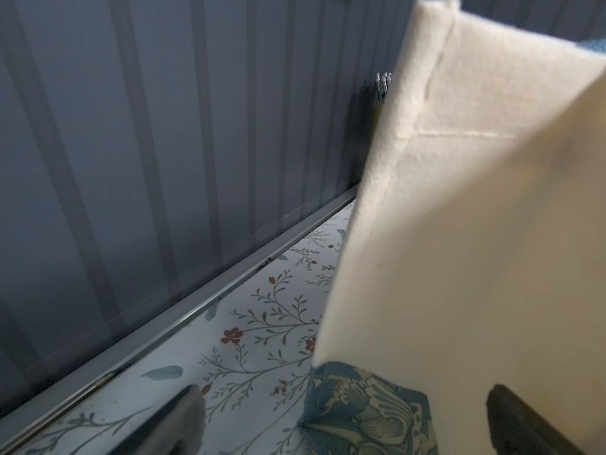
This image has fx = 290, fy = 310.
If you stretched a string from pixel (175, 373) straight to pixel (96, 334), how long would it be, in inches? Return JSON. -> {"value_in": 3.1}
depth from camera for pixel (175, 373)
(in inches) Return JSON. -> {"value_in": 9.9}
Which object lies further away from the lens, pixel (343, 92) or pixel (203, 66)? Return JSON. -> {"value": "pixel (343, 92)"}
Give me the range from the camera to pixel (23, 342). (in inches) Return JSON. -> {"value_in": 9.1}
